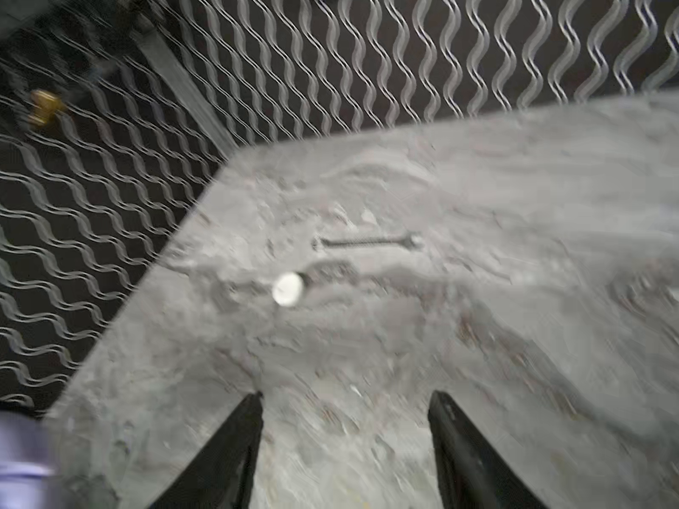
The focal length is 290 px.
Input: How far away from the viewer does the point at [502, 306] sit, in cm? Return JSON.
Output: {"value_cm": 31.7}
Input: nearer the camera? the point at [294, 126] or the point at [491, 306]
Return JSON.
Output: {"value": "point at [491, 306]"}
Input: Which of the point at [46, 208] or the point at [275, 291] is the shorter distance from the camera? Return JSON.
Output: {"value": "point at [275, 291]"}
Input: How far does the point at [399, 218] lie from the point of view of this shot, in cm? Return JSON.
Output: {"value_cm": 44.0}
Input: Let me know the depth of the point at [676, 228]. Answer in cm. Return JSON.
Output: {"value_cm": 29.3}
